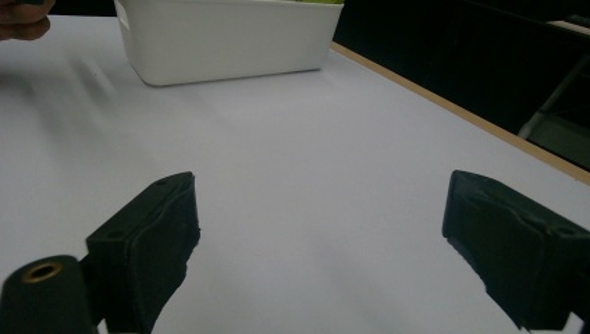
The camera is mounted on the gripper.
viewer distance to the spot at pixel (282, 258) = 7.7 inches
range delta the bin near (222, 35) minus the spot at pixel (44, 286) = 11.0 inches
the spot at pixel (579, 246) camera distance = 2.4 inches
